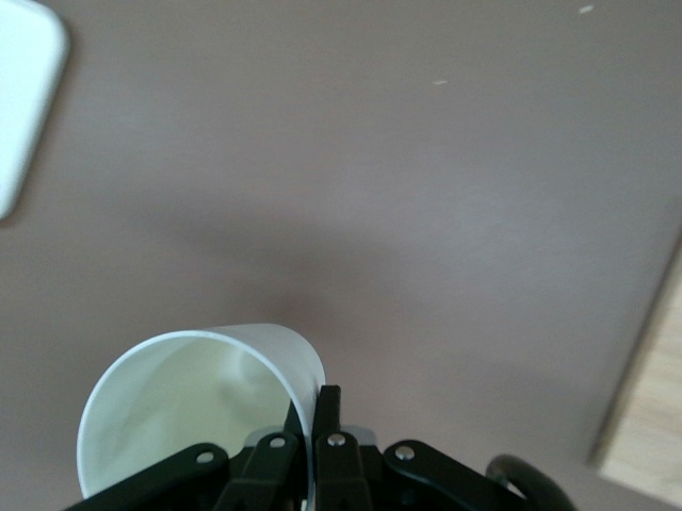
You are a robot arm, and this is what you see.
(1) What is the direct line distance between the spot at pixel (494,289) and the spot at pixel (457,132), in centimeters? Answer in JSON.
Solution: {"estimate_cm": 13.7}
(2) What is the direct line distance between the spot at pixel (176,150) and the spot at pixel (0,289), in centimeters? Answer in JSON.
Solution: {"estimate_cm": 23.3}
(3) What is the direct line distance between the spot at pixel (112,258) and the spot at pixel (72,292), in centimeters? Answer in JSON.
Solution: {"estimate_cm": 5.5}
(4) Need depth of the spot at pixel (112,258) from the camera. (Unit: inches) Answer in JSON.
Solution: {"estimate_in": 15.6}
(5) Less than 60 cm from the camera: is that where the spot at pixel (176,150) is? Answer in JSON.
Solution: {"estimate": true}
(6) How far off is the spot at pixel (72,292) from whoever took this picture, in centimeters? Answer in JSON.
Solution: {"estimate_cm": 40.2}
